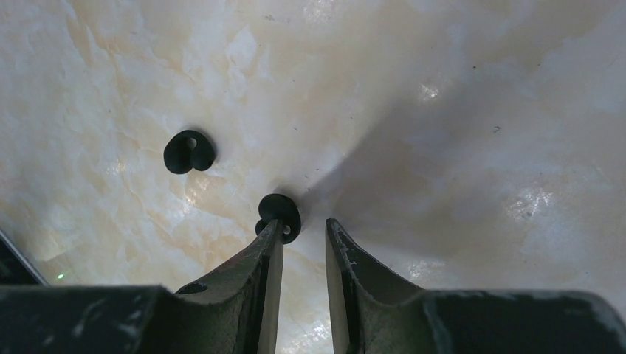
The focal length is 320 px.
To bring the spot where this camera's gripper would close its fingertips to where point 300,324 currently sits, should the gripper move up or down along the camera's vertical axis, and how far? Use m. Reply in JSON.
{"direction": "down", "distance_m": 0.063}

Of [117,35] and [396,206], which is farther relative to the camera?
[117,35]

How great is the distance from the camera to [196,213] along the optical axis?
0.618 ft

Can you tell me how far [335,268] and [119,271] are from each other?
0.216 meters

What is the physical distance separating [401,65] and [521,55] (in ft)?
0.124

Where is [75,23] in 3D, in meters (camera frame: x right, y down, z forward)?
(-0.135, -0.088, 0.179)

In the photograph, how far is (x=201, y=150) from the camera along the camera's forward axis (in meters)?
0.162

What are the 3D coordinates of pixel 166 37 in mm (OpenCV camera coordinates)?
(-73, -70, 156)

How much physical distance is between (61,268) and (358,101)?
12.37 inches

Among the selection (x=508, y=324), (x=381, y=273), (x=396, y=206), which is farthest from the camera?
(x=396, y=206)

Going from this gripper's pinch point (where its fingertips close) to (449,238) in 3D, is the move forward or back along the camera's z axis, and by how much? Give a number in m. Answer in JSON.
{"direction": "back", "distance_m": 0.019}

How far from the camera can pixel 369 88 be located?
0.125m

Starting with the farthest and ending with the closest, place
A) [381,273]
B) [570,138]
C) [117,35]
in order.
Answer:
[117,35] > [570,138] > [381,273]

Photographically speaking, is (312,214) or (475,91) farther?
(312,214)

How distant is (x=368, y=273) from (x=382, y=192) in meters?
0.059

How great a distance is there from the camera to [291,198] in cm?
15.7

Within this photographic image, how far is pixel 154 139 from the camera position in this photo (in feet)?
0.599

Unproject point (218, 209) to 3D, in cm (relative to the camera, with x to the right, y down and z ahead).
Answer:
(-5.4, 1.7, 18.0)

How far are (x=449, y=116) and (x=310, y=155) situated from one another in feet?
0.196

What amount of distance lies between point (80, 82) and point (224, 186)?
0.382ft

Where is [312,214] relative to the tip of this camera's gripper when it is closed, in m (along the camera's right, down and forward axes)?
(0.004, -0.004, 0.005)

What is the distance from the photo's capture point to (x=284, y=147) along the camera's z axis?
149mm

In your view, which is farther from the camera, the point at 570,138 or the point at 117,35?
the point at 117,35

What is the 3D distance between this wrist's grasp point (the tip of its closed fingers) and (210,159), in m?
0.059

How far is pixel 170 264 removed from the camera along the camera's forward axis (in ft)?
0.707

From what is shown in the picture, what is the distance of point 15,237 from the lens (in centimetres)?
30.6

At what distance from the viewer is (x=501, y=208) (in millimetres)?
119
